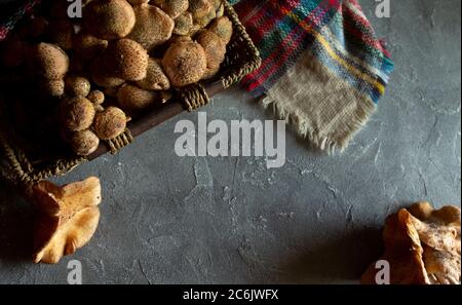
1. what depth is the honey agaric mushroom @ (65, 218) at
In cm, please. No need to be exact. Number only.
80
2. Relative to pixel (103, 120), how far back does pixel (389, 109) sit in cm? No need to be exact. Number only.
30
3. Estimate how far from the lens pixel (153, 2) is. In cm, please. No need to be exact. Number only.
77
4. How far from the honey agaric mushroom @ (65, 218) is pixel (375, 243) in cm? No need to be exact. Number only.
42
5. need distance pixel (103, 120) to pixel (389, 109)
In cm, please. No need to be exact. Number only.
44
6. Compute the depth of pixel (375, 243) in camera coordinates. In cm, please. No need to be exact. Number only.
103
